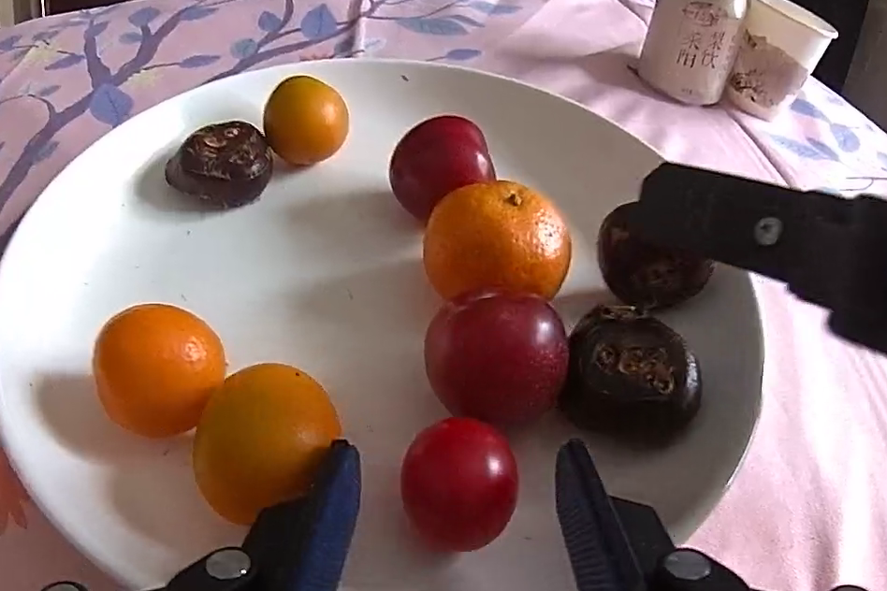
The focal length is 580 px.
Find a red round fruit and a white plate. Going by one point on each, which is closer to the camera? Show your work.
Red round fruit: at (461, 465), depth ≈ 11.9 cm
White plate: at (311, 279), depth ≈ 19.7 cm
Compare the depths: 11.9 < 19.7
Answer: red round fruit
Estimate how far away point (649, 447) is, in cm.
15.3
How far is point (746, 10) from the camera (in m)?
0.310
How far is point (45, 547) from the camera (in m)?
0.122
